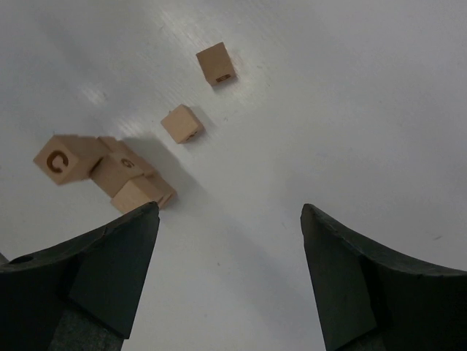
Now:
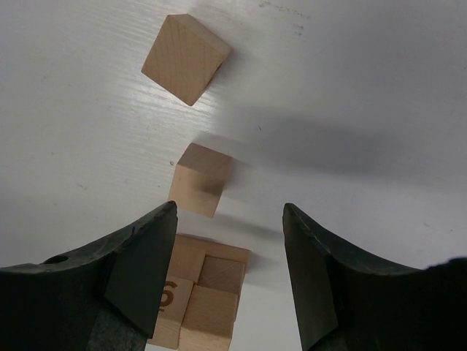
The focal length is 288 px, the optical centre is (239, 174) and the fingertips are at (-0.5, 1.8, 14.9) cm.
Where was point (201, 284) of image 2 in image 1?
[146, 178]
